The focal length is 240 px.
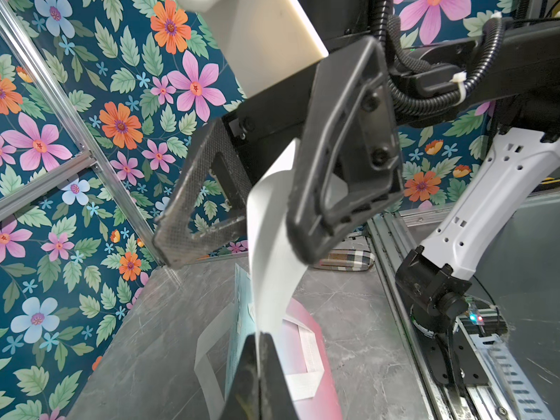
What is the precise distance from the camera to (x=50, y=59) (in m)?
0.56

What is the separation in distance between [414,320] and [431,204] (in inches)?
15.10

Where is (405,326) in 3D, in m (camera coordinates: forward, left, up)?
(0.481, -0.242, -0.214)

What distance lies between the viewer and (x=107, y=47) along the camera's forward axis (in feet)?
1.76

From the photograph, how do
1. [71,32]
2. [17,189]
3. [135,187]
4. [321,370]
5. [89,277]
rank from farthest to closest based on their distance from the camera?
[135,187], [89,277], [71,32], [17,189], [321,370]

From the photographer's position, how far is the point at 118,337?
0.62m

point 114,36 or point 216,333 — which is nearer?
point 216,333

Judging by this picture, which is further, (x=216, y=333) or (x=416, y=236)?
(x=416, y=236)

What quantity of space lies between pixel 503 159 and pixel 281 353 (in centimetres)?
37.8

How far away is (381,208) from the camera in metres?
0.11

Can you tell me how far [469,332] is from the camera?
450 mm

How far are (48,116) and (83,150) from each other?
0.10 meters

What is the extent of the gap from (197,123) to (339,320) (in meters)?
0.57

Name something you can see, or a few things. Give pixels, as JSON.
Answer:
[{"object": "receipt", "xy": [272, 255]}]

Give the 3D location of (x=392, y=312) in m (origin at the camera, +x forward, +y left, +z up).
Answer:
(0.513, -0.232, -0.201)

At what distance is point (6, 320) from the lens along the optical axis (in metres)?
0.43

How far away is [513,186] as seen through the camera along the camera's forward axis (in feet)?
1.06

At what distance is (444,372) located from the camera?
15.96 inches
